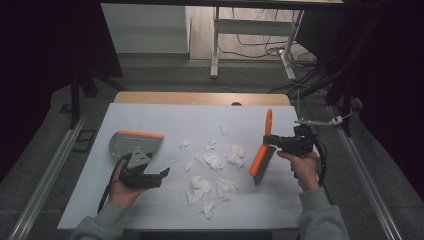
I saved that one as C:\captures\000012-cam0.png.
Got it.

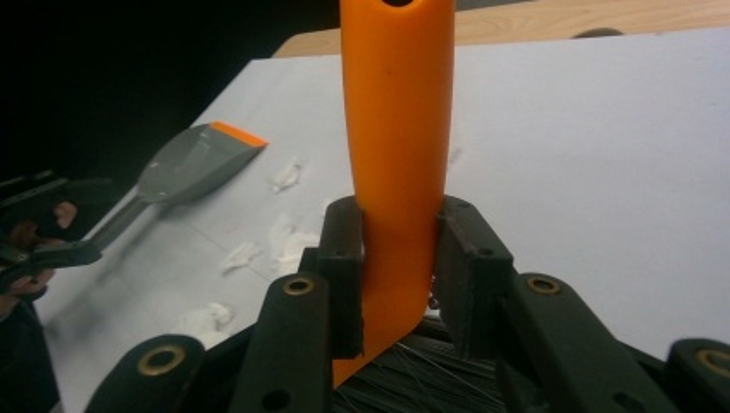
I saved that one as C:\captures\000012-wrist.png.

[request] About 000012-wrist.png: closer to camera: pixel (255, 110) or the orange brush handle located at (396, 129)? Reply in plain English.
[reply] Between pixel (255, 110) and the orange brush handle located at (396, 129), the one closer to the camera is the orange brush handle located at (396, 129).
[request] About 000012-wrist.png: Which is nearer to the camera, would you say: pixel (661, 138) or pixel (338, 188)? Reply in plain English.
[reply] Comparing pixel (661, 138) and pixel (338, 188), the smaller distance from the camera belongs to pixel (661, 138).
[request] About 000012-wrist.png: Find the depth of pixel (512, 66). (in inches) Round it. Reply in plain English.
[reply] Pixel (512, 66) appears at a camera distance of 13 inches.
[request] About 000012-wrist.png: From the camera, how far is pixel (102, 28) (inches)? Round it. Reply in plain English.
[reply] The distance between the lens and pixel (102, 28) is 31 inches.
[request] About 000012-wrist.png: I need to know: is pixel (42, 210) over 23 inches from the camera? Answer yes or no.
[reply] no
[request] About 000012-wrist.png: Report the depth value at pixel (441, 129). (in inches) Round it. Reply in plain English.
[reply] The distance between the lens and pixel (441, 129) is 3 inches.
